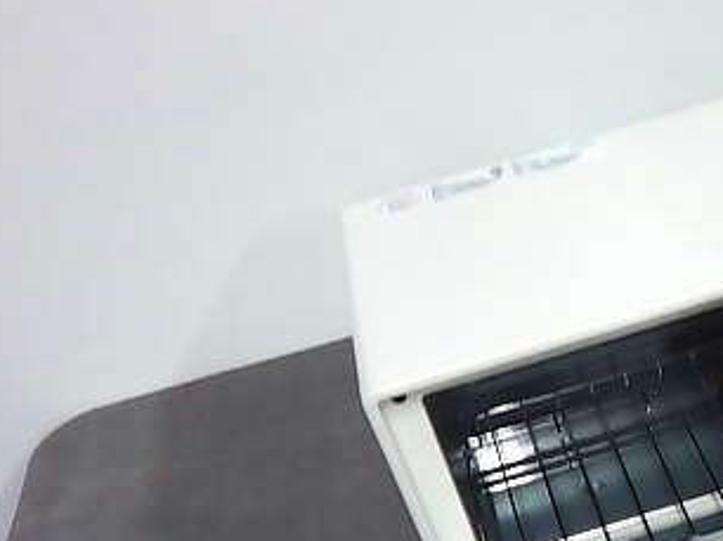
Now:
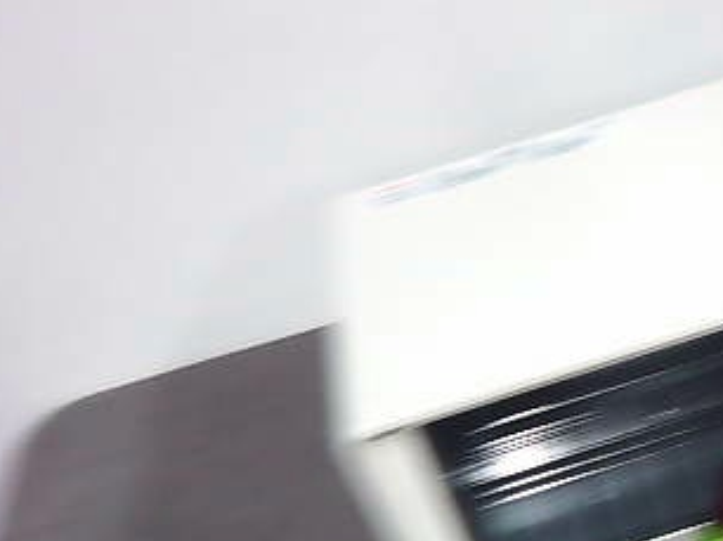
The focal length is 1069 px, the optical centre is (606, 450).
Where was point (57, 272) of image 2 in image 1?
[75, 287]
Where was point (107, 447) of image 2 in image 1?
[118, 453]
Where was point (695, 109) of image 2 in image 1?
[678, 123]
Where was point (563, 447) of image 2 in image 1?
[557, 437]
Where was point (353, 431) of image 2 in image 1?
[370, 392]
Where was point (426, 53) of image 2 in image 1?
[427, 83]
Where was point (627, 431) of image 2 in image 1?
[616, 421]
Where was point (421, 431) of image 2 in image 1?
[435, 398]
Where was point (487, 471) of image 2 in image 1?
[487, 459]
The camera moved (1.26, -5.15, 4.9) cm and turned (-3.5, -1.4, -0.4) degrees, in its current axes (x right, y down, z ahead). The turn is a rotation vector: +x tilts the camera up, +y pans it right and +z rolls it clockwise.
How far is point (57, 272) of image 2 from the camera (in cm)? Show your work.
In image 1: (75, 287)
Lens distortion: small
With the camera's turn undone = (75, 287) rotated by (3.5, 1.4, 0.4) degrees = (103, 218)
Shift in y = 218 - 272 = -54 px
Pixels from centre = 218 - 450 = -232 px
Depth = (focal length · move down - pixels from centre · move ahead) / shift = (1069 · (-5.15) - (-232) · 4.9) / (-54) = (-5505.35 - (-1136.8)) / (-54) = -4368.55 / (-54) = 80.9 cm
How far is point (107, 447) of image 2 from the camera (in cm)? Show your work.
In image 1: (118, 453)
Lens distortion: small
With the camera's turn undone = (118, 453) rotated by (3.5, 1.4, 0.4) degrees = (149, 385)
Shift in y = 385 - 447 = -62 px
Pixels from centre = 385 - 450 = -65 px
Depth = (focal length · move down - pixels from centre · move ahead) / shift = (1069 · (-5.15) - (-65) · 4.9) / (-62) = (-5505.35 - (-318.5)) / (-62) = -5186.85 / (-62) = 83.7 cm
